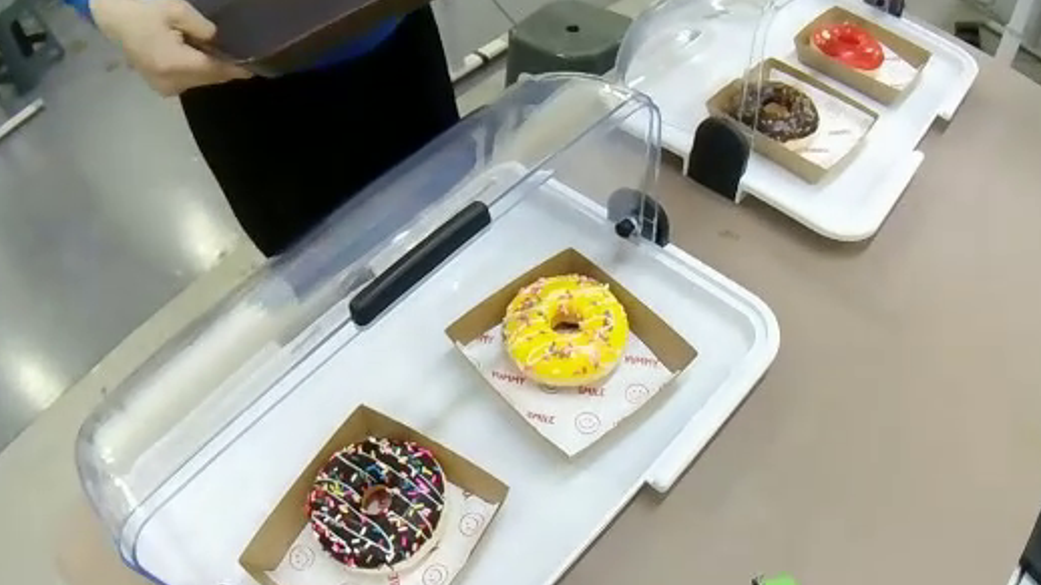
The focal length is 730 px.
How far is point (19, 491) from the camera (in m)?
1.284
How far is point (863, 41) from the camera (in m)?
0.722
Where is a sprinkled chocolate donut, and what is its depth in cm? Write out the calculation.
Pixel: (374, 507)
Endpoints: (367, 567), (383, 439)
Span in the image = sqrt((383 - 367)**2 + (567 - 439)**2) = 129 px
Physical span ~ 8.7 cm
Distance from the camera = focal length * physical span / span in the image = 730 * 8.7 / 129 = 49.2 cm
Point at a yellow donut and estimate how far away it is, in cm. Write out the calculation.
Pixel: (561, 326)
Endpoints: (503, 330), (628, 330)
Span in the image = 628 - 503 = 125 px
Physical span ~ 9.2 cm
Distance from the camera = focal length * physical span / span in the image = 730 * 9.2 / 125 = 53.7 cm
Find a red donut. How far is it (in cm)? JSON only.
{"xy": [843, 41], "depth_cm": 72.7}
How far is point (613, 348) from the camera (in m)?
0.523
